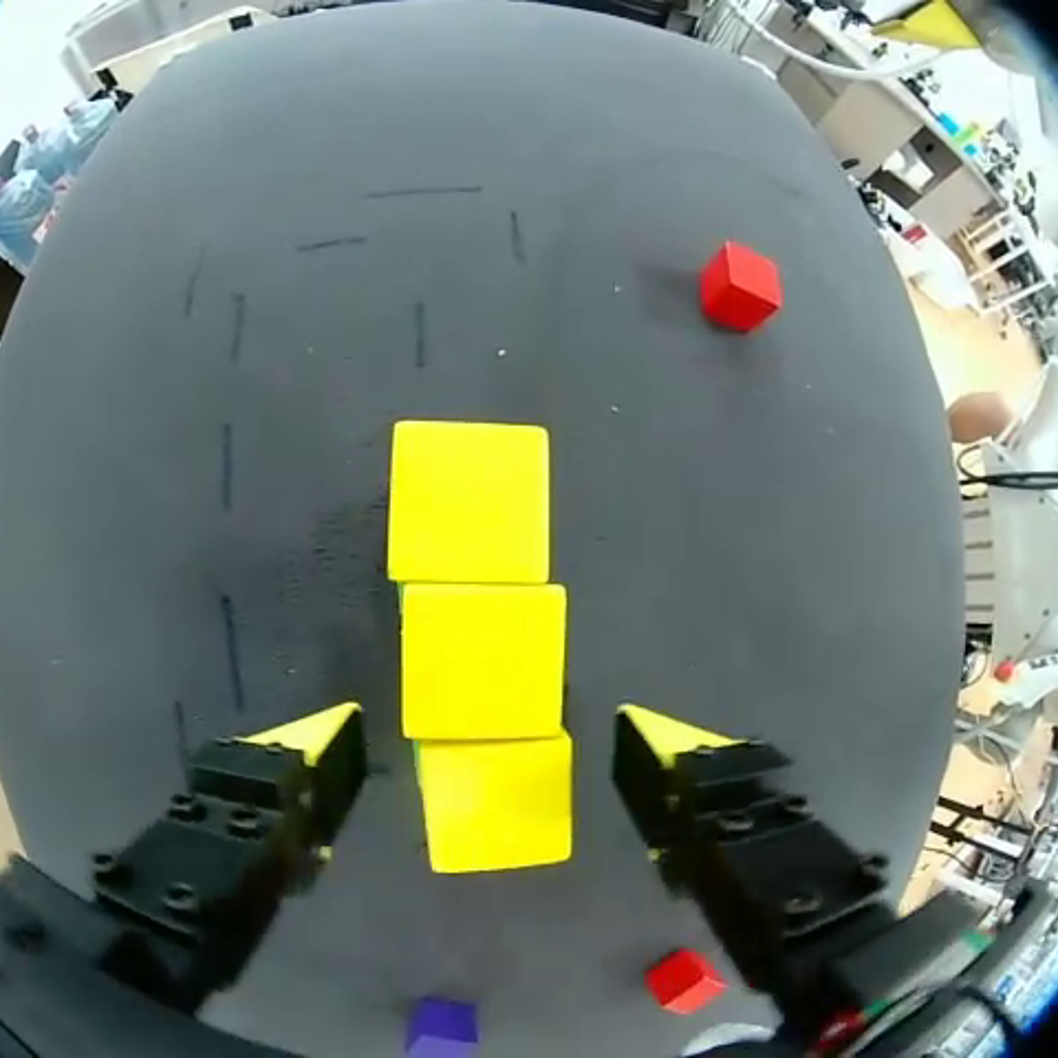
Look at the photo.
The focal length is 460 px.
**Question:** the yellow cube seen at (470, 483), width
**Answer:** 2.9 centimeters

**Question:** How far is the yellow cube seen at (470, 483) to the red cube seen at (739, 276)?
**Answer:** 17.9 centimeters

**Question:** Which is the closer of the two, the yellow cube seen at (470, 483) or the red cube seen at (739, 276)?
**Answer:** the yellow cube

